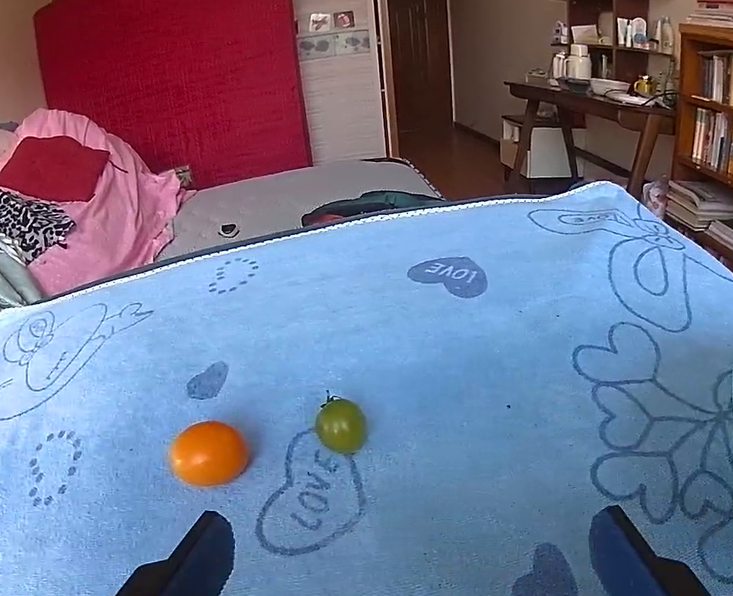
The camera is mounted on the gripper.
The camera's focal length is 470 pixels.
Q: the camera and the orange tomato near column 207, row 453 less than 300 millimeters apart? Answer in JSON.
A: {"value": true}
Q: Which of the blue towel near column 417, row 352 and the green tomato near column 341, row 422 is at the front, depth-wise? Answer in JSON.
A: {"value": "green tomato"}
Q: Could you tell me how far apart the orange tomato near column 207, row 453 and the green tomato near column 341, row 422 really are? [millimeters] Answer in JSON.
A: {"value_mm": 75}
